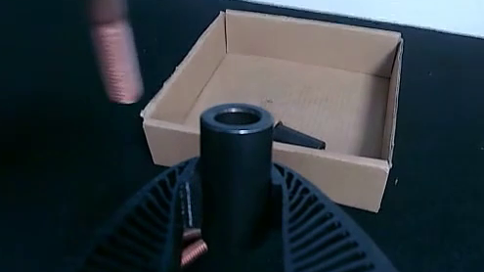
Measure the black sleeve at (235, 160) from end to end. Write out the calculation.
True span ≈ 3.9 cm
Edge pixels: (231, 248), (238, 104)
Apparent span = √((238 - 231)² + (248 - 104)²) = 144 px
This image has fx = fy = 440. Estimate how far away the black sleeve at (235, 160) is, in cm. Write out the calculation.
Depth = focal length · true span / apparent span = 440 · 3.9 / 144 = 11.9 cm
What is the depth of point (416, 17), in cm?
44.5
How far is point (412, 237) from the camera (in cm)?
25.8
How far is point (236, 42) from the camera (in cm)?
40.0
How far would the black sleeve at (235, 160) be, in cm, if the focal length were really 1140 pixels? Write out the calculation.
Depth = focal length · true span / apparent span = 1140 · 3.9 / 144 = 30.9 cm
